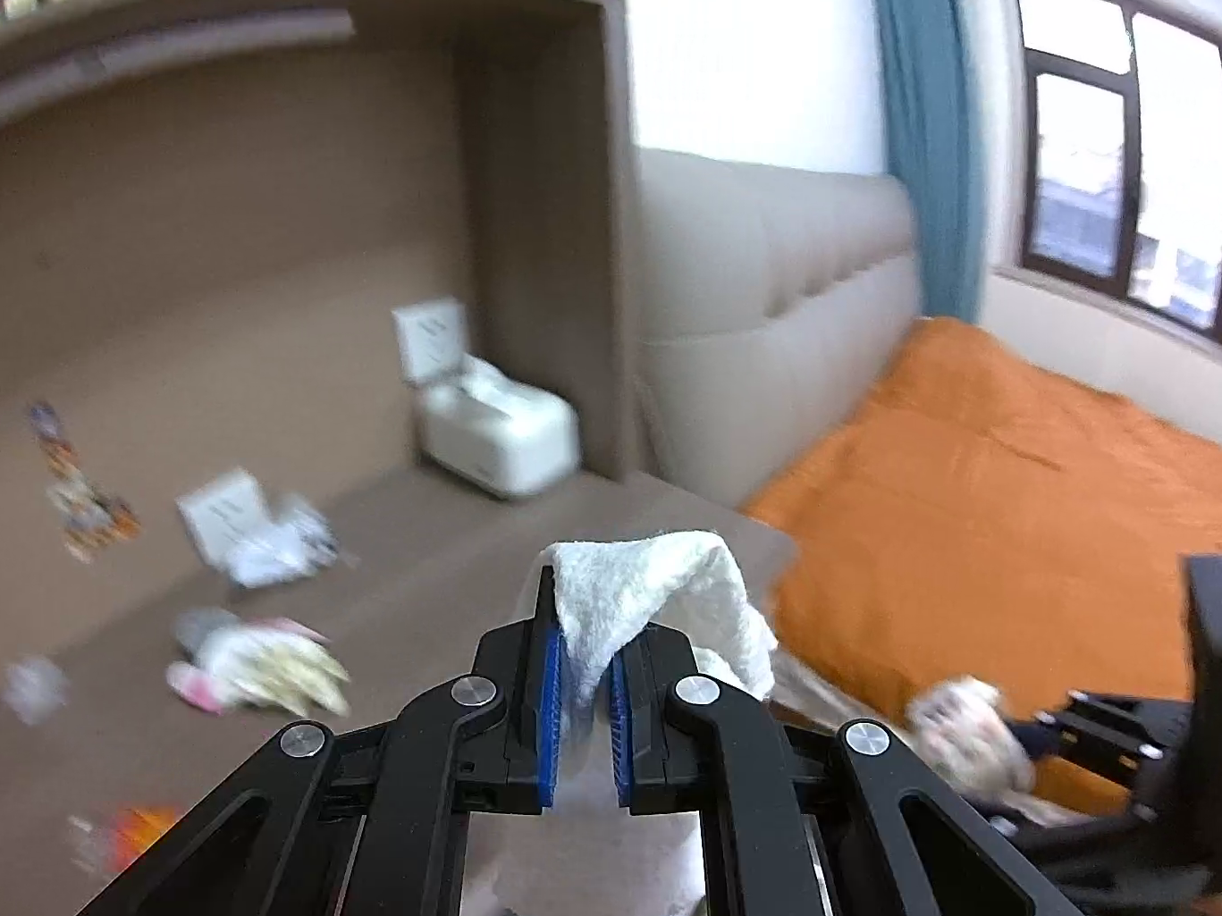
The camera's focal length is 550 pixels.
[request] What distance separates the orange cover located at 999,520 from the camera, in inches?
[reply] 33.7 in
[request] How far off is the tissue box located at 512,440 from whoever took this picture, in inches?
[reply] 21.6 in
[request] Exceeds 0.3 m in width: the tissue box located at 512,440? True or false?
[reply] False
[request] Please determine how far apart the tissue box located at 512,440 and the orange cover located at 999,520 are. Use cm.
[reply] 97.6 cm
